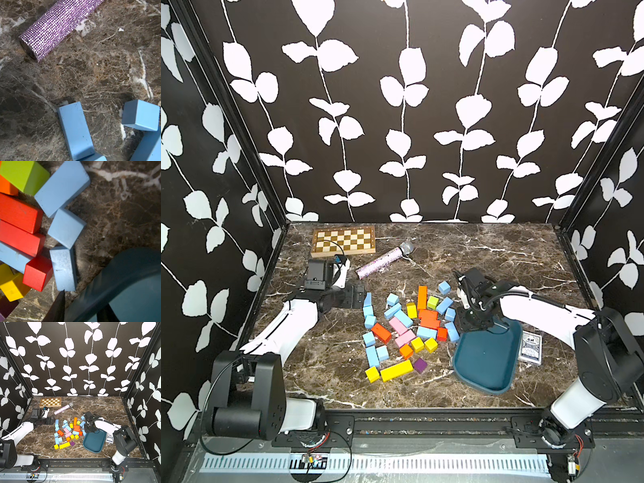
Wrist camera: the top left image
- width of the blue bar at (x=75, y=130): 1.2 inches.
- the blue bar at (x=75, y=130) observed depth: 7.1 inches.
